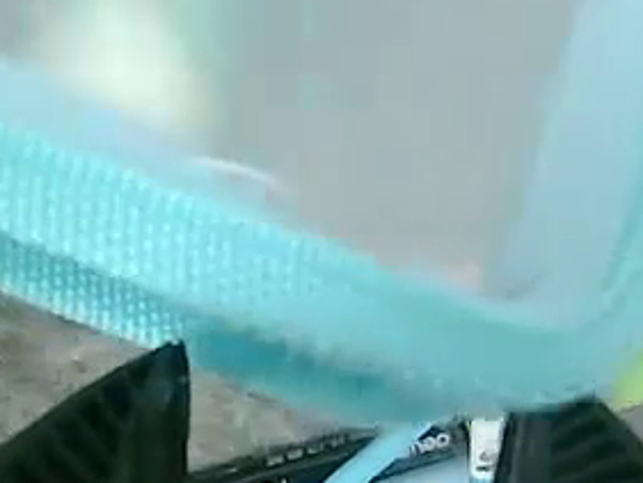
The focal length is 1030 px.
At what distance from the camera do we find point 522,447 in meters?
0.12

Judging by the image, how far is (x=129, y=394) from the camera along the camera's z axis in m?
0.12

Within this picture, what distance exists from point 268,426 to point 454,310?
0.14 meters

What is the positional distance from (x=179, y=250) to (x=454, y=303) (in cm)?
3.0

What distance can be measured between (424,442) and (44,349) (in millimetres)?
90

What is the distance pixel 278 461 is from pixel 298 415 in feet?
0.04

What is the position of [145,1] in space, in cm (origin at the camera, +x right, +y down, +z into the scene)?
(-3.1, -4.2, 18.0)

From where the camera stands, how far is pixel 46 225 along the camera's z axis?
0.362 feet

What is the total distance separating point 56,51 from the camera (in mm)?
179

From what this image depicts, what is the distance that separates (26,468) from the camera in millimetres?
104

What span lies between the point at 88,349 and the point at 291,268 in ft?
0.45

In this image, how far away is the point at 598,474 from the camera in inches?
4.27

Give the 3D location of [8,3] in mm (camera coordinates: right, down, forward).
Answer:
(-54, -41, 175)

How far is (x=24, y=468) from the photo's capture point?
0.10m

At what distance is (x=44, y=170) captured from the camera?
0.11 meters

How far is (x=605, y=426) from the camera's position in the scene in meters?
0.12

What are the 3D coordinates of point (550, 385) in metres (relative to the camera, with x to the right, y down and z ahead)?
(0.025, 0.016, 0.116)
